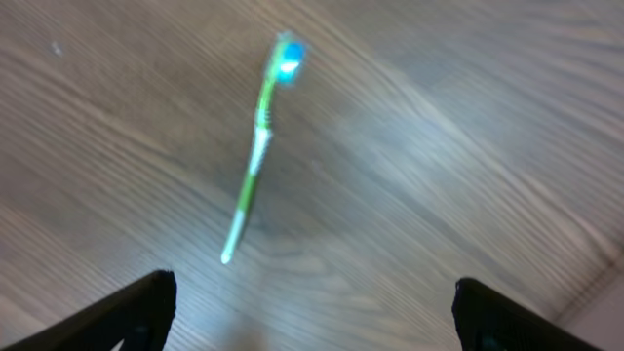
the green toothbrush at <289, 50> lateral displacement: 1.9cm left.
gripper-frame up/down to the green toothbrush at <289, 50>: 5.2cm up.
axial distance tip to the green toothbrush at <289, 50>: 19.9cm.
